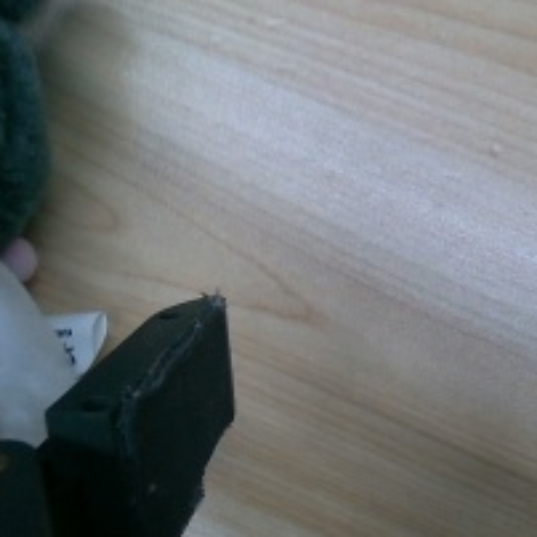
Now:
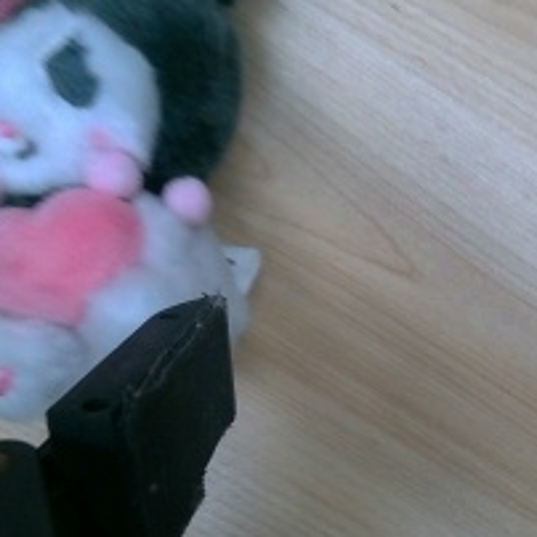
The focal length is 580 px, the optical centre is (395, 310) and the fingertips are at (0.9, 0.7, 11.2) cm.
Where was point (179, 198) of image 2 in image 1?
out of view
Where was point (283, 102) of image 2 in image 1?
[129, 140]
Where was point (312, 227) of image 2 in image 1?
[178, 278]
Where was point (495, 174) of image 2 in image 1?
[396, 183]
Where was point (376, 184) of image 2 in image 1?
[251, 217]
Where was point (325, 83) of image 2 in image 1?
[178, 113]
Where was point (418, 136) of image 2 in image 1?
[296, 155]
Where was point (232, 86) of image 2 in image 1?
[7, 100]
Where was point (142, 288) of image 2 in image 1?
out of view
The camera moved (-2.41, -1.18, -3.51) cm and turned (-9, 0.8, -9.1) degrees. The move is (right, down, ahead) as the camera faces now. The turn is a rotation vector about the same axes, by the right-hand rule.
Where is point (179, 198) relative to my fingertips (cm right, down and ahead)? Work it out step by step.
Same point in image 1: out of view, so can't triangulate
Depth ≈ 11.9 cm
Right of the camera = (x - centre x) · depth / focal length = (179 - 395) · 11.9 / 580 = -4.4 cm
Down from the camera = (y - centre y) · depth / focal length = (198 - 310) · 11.9 / 580 = -2.3 cm
From the fingertips = (right, down, depth) - fingertips = (-4.4, -2.3, 11.9) - (0.9, 0.7, 11.2) = (-5.3, -3.0, 0.7) cm
Between the fingers? no
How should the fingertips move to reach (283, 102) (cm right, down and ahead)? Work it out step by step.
Same point in image 1: (129, 140)
Lens distortion: small
Corrected for the turn = (129, 140) rotated by (9, -0.8, 9.1) degrees = (141, -11)
Disparity in x = 141 - 283 = -142 px
Pixels from centre = 141 - 395 = -254 px
Depth = (focal length · move right - pixels from centre · move ahead) / disparity = (580 · (-2.41) - (-254) · (-3.51)) / (-142) = (-1397.8 - 891.54) / (-142) = -2289.34 / (-142) = 16.1 cm
Right of the camera = (x - centre x) · depth / focal length = (283 - 395) · 16.1 / 580 = -3.1 cm
Down from the camera = (y - centre y) · depth / focal length = (102 - 310) · 16.1 / 580 = -5.8 cm
From the fingertips = (right, down, depth) - fingertips = (-3.1, -5.8, 16.1) - (0.9, 0.7, 11.2) = (-4.0, -6.5, 4.9) cm
Between the fingers? no
